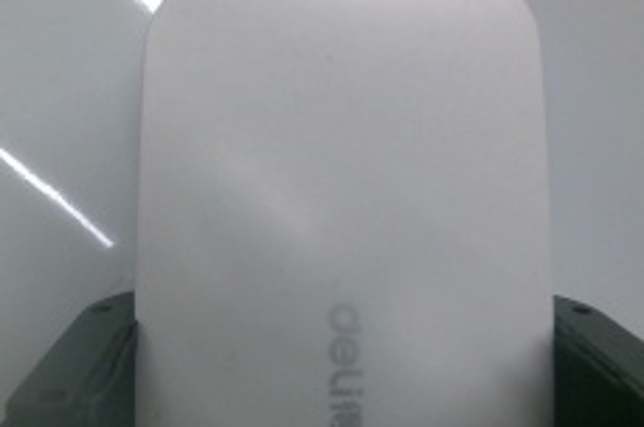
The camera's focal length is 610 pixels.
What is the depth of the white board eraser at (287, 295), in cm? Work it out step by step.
Actual span ≈ 5.9 cm
Edge pixels: (138, 294), (549, 298)
Apparent span = √((549 - 138)² + (298 - 294)²) = 411 px
Depth = focal length · actual span / apparent span = 610 · 5.9 / 411 = 8.8 cm
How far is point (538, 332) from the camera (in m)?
0.086
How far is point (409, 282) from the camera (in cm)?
8.6
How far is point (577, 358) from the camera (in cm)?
8.1
